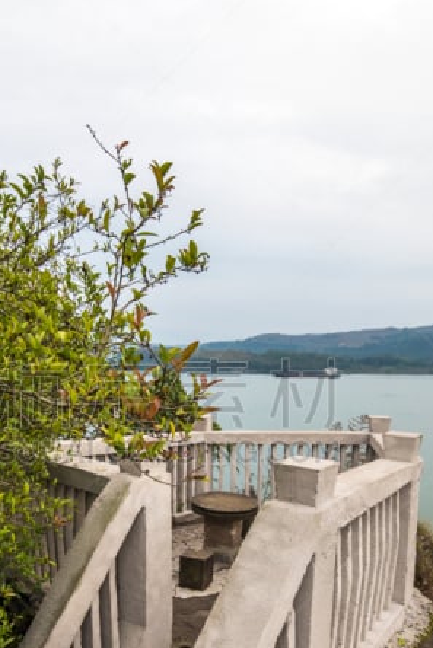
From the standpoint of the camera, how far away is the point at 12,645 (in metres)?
3.90

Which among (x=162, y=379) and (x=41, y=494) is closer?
(x=162, y=379)

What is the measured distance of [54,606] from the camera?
3.07 metres

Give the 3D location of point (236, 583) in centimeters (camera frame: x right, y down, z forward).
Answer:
(12, 148, 266)

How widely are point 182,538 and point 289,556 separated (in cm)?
413

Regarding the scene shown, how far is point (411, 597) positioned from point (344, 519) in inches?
92.5

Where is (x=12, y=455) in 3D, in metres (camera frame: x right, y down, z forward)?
(-1.17, 0.76, 2.70)

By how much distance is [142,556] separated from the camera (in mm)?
3277

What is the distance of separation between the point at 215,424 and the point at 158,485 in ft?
19.1

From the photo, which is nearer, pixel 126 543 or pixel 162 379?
pixel 162 379

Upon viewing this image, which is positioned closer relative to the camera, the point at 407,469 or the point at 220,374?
the point at 220,374

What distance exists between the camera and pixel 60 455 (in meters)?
4.14

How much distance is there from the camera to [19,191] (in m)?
2.80

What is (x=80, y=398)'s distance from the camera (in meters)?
2.23

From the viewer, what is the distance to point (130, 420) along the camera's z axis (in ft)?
7.72

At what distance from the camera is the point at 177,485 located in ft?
22.0

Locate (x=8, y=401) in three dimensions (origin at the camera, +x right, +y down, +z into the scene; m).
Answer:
(-1.07, 0.40, 2.46)

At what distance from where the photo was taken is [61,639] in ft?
9.84

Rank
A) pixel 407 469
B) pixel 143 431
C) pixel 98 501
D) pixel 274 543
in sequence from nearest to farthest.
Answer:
pixel 143 431 → pixel 274 543 → pixel 98 501 → pixel 407 469

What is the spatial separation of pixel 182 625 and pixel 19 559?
6.22 ft

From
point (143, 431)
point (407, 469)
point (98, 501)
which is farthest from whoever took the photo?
point (407, 469)

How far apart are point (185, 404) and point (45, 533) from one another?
2.52 metres

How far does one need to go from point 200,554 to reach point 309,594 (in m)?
2.43
